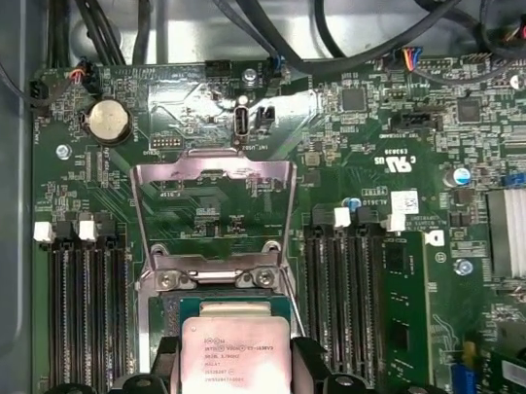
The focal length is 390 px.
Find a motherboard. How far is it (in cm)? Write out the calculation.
Pixel: (352, 181)
Opposite edges: (34, 232), (502, 232)
Apparent size = 502 - 34 = 468 px
Real size: about 21.9 cm
Depth = focal length * real size / apparent size = 390 * 21.9 / 468 = 18.2 cm
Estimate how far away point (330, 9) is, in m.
0.212
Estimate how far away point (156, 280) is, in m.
0.183
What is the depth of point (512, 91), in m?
0.194
